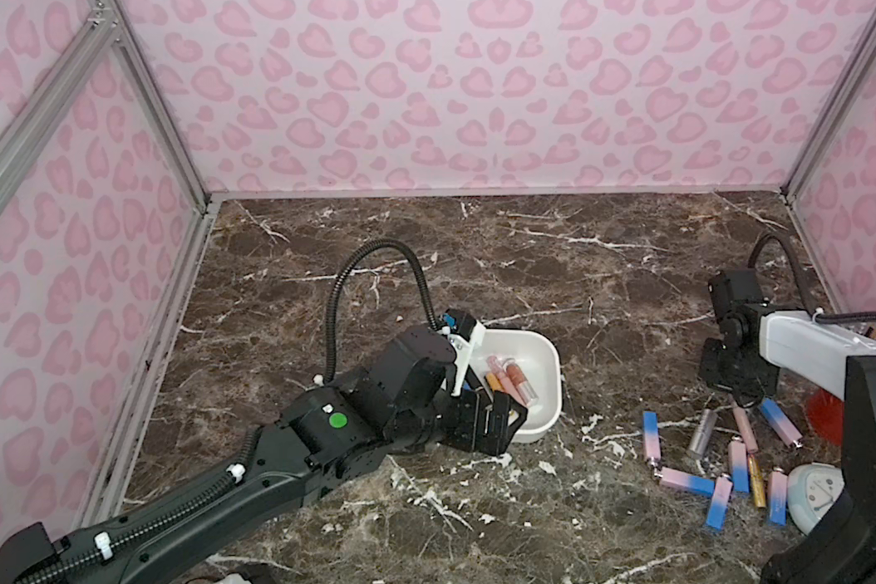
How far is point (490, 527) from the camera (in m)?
0.84
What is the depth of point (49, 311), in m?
0.85
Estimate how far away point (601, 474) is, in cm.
88.5
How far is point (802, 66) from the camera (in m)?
1.07
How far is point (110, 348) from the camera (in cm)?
99.5
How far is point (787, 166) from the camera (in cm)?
125.9
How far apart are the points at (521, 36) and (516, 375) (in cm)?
55.1
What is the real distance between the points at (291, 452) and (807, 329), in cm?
52.0
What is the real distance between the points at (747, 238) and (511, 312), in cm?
48.4
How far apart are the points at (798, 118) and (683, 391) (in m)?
0.57
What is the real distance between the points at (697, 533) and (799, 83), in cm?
77.1
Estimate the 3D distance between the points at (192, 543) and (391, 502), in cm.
44.2
